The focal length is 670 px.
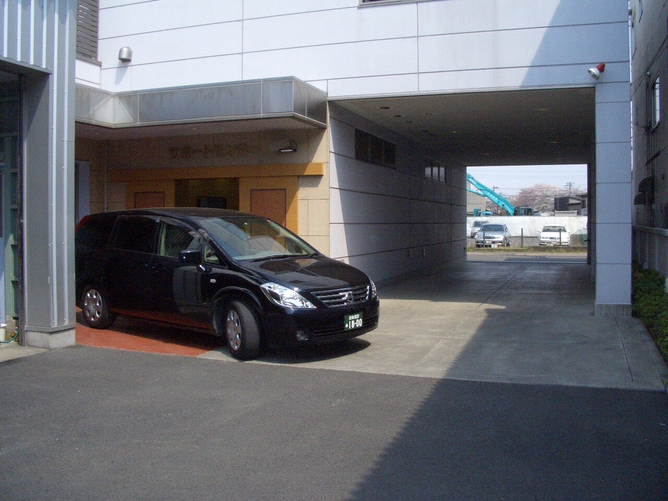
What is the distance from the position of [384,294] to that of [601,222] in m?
4.82

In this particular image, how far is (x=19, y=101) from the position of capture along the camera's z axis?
27.4 ft

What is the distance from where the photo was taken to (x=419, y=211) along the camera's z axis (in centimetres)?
1864

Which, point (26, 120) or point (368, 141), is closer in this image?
point (26, 120)

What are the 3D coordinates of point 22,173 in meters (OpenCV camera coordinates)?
(-3.88, -0.97, 8.32)

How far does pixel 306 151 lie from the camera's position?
12336 millimetres

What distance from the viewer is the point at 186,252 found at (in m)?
8.20

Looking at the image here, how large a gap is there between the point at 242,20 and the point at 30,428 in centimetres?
929

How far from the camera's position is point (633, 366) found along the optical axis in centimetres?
744

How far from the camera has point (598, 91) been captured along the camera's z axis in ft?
34.5

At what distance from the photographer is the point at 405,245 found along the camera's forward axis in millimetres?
17031

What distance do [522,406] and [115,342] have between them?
550 cm

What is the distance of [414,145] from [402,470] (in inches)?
559

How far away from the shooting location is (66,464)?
464cm

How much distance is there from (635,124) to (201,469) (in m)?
18.2

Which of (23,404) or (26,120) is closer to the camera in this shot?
(23,404)

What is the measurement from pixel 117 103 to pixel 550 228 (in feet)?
109

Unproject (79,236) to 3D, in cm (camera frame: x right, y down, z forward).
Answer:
(-387, -21, 1015)

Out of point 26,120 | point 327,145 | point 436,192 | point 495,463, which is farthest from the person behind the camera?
point 436,192

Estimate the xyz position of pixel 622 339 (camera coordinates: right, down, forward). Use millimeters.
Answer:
(3830, 1180, 8852)

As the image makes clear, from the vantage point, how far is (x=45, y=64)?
8031 millimetres

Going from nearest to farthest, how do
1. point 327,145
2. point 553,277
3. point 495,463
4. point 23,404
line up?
point 495,463
point 23,404
point 327,145
point 553,277

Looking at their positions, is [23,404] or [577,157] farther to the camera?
[577,157]
